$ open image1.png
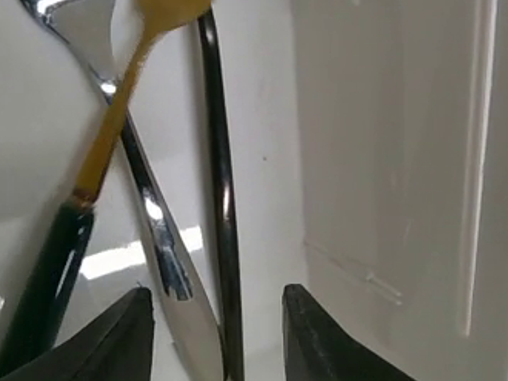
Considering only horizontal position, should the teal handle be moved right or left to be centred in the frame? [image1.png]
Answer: right
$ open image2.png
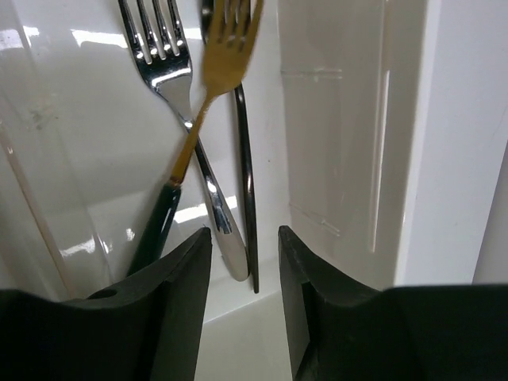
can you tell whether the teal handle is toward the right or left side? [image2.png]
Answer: left
